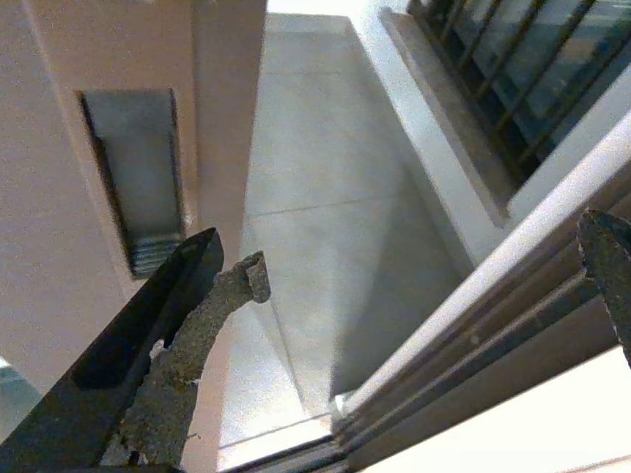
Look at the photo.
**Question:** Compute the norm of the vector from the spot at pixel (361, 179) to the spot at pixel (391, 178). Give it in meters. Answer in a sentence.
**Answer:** In the real scene, the spot at pixel (361, 179) and the spot at pixel (391, 178) are separated by 0.107 meters, point to point.

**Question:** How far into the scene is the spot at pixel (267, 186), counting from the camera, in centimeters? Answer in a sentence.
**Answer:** The spot at pixel (267, 186) lies at roughly 144.7 centimeters from the camera.

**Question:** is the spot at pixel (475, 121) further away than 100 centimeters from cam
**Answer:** Yes.

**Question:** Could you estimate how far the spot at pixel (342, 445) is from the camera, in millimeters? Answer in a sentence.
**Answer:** From the lens, the spot at pixel (342, 445) is about 1126 millimeters away.

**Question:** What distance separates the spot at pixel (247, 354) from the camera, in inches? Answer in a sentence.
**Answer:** The distance between the lens and the spot at pixel (247, 354) is 47.7 inches.

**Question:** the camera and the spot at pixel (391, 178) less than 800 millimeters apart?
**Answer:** No.

